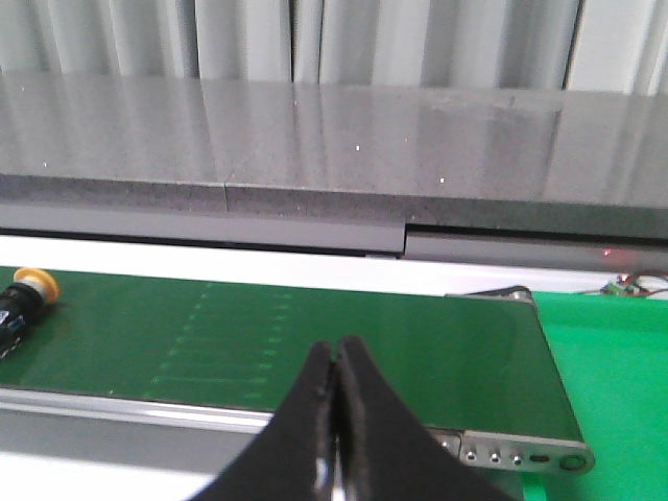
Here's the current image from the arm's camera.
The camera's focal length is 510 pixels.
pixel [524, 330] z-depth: 42.3 centimeters
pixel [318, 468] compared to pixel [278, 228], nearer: pixel [318, 468]
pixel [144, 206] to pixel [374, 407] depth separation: 57.2 centimeters
